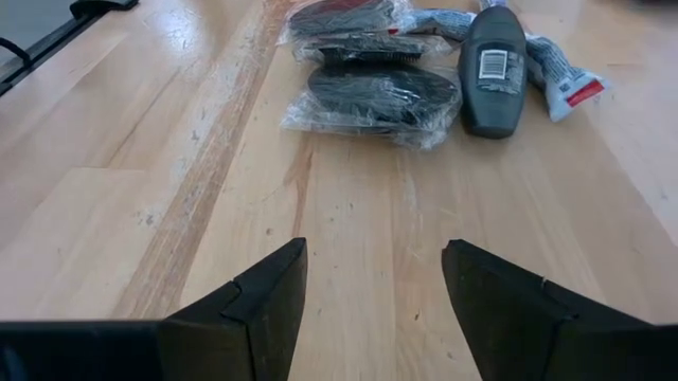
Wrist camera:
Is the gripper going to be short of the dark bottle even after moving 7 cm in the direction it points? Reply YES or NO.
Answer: YES
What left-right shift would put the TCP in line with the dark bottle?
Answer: 8.8 cm right
